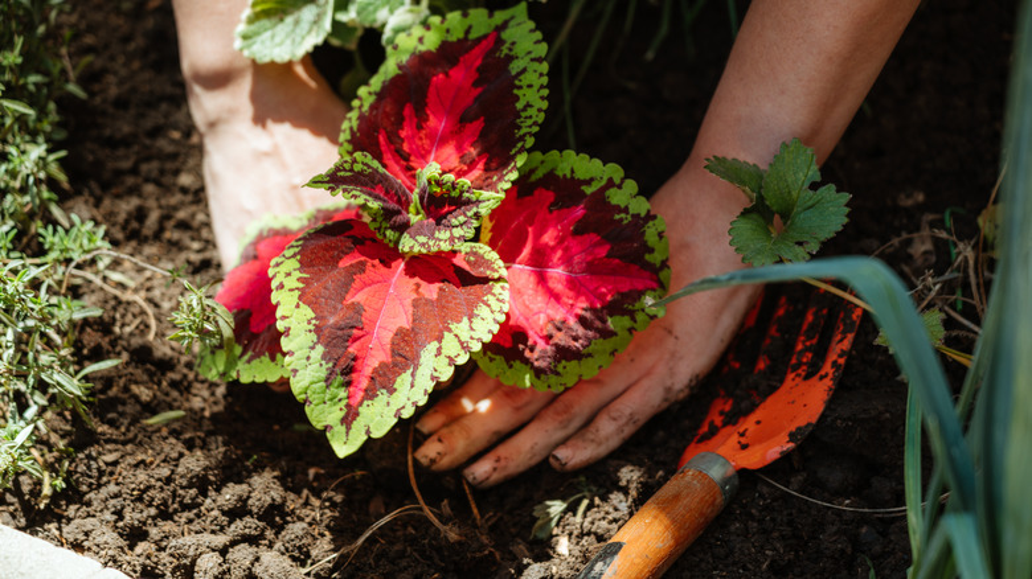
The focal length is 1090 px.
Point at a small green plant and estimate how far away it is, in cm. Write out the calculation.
Location: (782, 206)
Edge pixels: (724, 157), (819, 246)
Apparent span = √((819 − 724)² + (246 − 157)²) = 130 px
Real span ≈ 5.3 cm
Depth = focal length × real span / apparent span = 1090 × 5.3 / 130 = 44.4 cm
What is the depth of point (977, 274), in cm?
50.7
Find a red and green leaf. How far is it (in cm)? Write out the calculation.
Location: (572, 270)
Edge pixels: (548, 386), (593, 161)
Apparent span = √((593 − 548)² + (386 − 161)²) = 229 px
Real span ≈ 9.6 cm
Depth = focal length × real span / apparent span = 1090 × 9.6 / 229 = 45.7 cm
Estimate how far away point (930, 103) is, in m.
0.568
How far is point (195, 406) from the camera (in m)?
0.510
